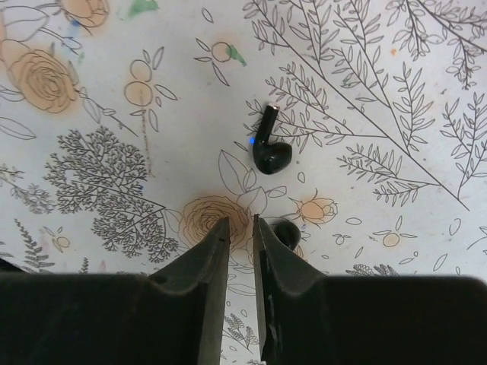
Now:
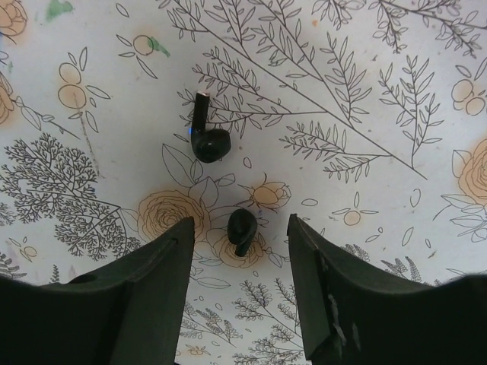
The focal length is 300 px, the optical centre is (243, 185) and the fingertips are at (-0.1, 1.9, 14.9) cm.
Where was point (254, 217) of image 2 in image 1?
[298, 230]
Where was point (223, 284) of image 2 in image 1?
[252, 291]
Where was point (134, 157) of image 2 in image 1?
[189, 160]
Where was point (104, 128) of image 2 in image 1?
[165, 128]
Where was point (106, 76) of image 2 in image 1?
[178, 77]
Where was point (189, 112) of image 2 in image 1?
[254, 122]
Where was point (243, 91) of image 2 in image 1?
[311, 108]
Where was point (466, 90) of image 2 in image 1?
out of view
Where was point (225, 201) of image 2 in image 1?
[272, 212]
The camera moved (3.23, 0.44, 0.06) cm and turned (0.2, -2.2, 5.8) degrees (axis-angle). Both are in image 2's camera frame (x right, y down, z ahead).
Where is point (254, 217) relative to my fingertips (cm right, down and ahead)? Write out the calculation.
Match in image 1: (298, 230)
Lens distortion: small
Corrected for the turn = (298, 230) rotated by (-0.2, 2.2, -5.8) degrees = (314, 225)
Shift in x = 314 − 254 = 60 px
Pixels from centre = 314 − 243 = 71 px
Depth = (focal length × move right − pixels from centre × move ahead) ÷ shift = (300 × 3.23 − 71 × 0.06) ÷ 60 = (969 − 4.26) ÷ 60 = 964.74 ÷ 60 = 16.1 cm
Right of the camera = (x − centre x) × depth ÷ focal length = (254 − 243) × 16.1 ÷ 300 = 0.6 cm
Down from the camera = (y − centre y) × depth ÷ focal length = (217 − 185) × 16.1 ÷ 300 = 1.7 cm
From the fingertips = (right, down, depth) − fingertips = (0.6, 1.7, 16.1) − (-0.1, 1.9, 14.9) = (0.7, -0.2, 1.2) cm
If I closed now, would that point be between the fingertips? maybe
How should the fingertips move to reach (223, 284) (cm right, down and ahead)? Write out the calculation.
Match in image 1: (252, 291)
Lens distortion: small
Corrected for the turn = (252, 291) rotated by (-0.2, 2.2, -5.8) degrees = (274, 290)
Shift in x = 274 − 223 = 51 px
Pixels from centre = 274 − 243 = 31 px
Depth = (focal length × move right − pixels from centre × move ahead) ÷ shift = (300 × 3.23 − 31 × 0.06) ÷ 51 = (969 − 1.86) ÷ 51 = 967.14 ÷ 51 = 19.0 cm
Right of the camera = (x − centre x) × depth ÷ focal length = (223 − 243) × 19.0 ÷ 300 = -1.3 cm
Down from the camera = (y − centre y) × depth ÷ focal length = (284 − 185) × 19.0 ÷ 300 = 6.3 cm
From the fingertips = (right, down, depth) − fingertips = (-1.3, 6.3, 19.0) − (-0.1, 1.9, 14.9) = (-1.2, 4.4, 4.1) cm
If I closed now, would that point be between the fingertips? no
